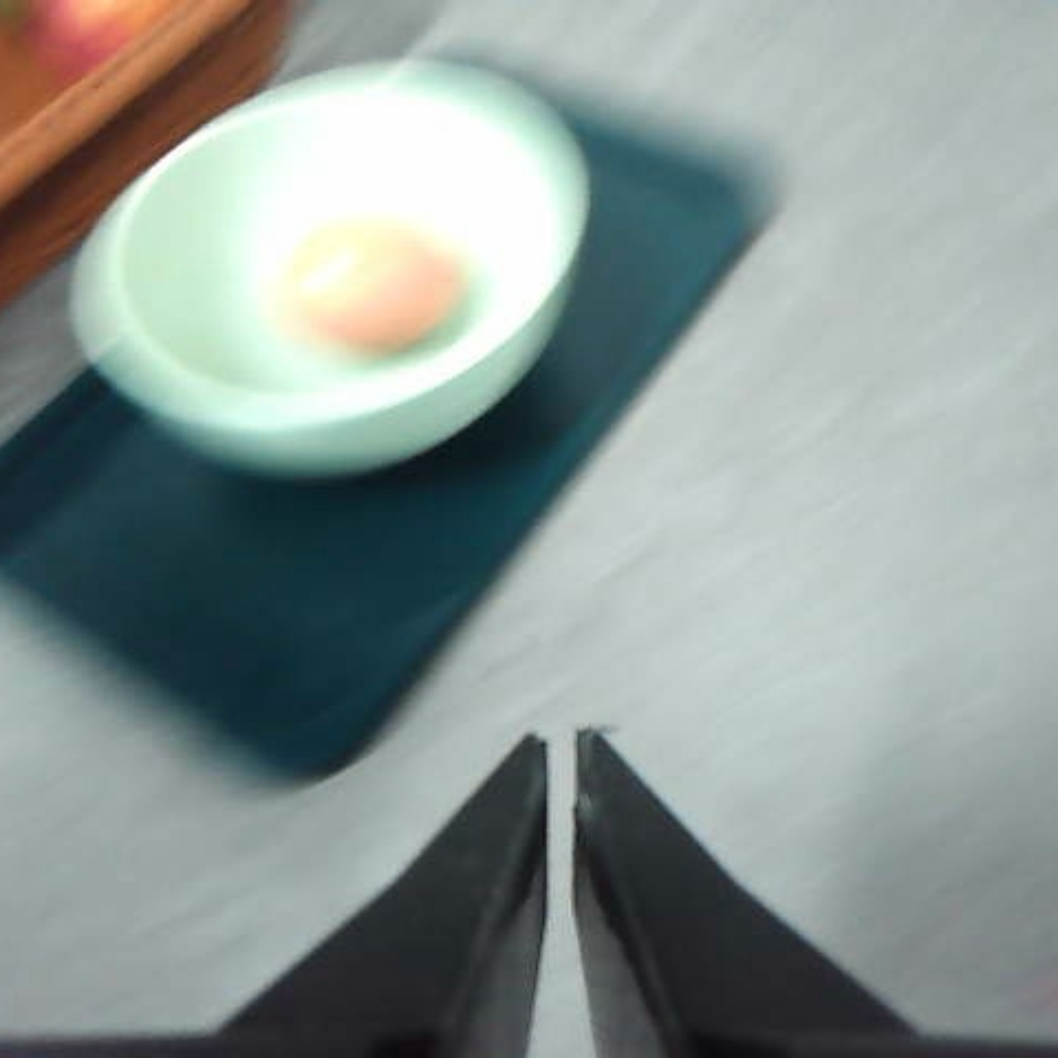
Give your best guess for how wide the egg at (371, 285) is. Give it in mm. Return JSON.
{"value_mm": 53}
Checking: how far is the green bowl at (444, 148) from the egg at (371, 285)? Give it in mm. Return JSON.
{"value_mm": 53}
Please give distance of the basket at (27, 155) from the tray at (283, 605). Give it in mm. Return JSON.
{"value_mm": 166}
